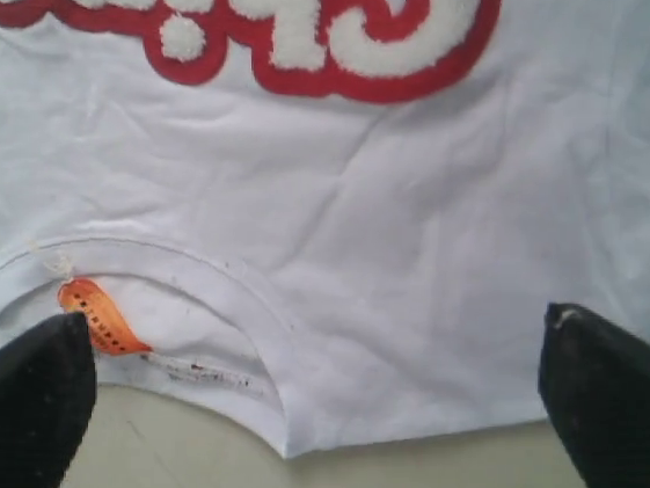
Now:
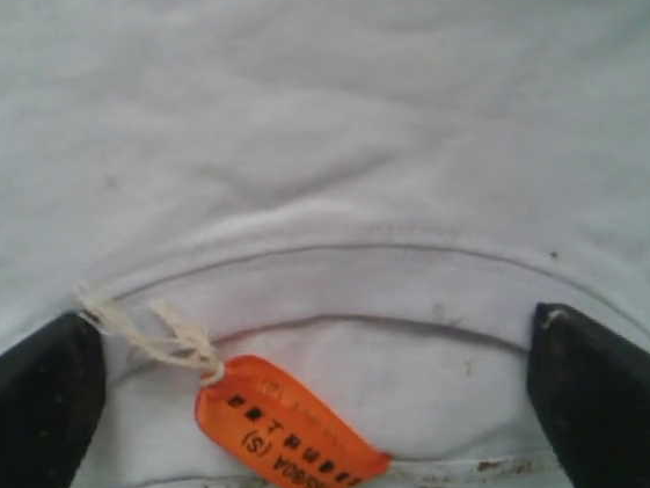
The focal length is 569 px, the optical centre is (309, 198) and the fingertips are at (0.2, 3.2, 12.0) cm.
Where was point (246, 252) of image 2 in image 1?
[99, 237]
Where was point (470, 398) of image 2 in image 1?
[186, 326]
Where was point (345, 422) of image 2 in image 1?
[127, 323]
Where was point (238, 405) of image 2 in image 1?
[77, 298]
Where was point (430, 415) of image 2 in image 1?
[167, 330]
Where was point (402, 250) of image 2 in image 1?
[161, 249]
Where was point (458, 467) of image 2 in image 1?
[182, 364]
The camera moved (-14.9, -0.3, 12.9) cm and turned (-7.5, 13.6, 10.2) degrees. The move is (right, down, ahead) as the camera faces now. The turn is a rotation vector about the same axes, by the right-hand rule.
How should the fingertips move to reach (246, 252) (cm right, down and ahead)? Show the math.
In image 1: (99, 237)
Lens distortion: small
Without the rotation = (99, 237) rotated by (7.5, -13.6, -10.2) degrees = (-65, 217)
Shift in x = -65 - 246 = -311 px
Pixels from centre = -65 - 309 = -374 px
Depth = (focal length · move right - pixels from centre · move ahead) / shift = (569 · (-14.9) - (-374) · 12.9) / (-311) = (-8478.1 - (-4824.6)) / (-311) = -3653.5 / (-311) = 11.7 cm
Right of the camera = (x - centre x) · depth / focal length = (246 - 309) · 11.7 / 569 = -1.3 cm
Down from the camera = (y - centre y) · depth / focal length = (252 - 198) · 11.7 / 569 = 1.1 cm
Offset = (right, down, depth) - fingertips = (-1.3, 1.1, 11.7) - (0.2, 3.2, 12.0) = (-1.5, -2.1, -0.3) cm
Would closing now pinch that exact spot? no
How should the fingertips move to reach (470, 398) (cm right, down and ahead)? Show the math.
In image 1: (186, 326)
Lens distortion: small
Without the rotation = (186, 326) rotated by (7.5, -13.6, -10.2) degrees = (60, 290)
Shift in x = 60 - 470 = -410 px
Pixels from centre = 60 - 309 = -249 px
Depth = (focal length · move right - pixels from centre · move ahead) / shift = (569 · (-14.9) - (-249) · 12.9) / (-410) = (-8478.1 - (-3212.1)) / (-410) = -5266 / (-410) = 12.8 cm
Right of the camera = (x - centre x) · depth / focal length = (470 - 309) · 12.8 / 569 = 3.6 cm
Down from the camera = (y - centre y) · depth / focal length = (398 - 198) · 12.8 / 569 = 4.5 cm
Offset = (right, down, depth) - fingertips = (3.6, 4.5, 12.8) - (0.2, 3.2, 12.0) = (3.4, 1.3, 0.8) cm
Would closing now pinch that exact spot? maybe
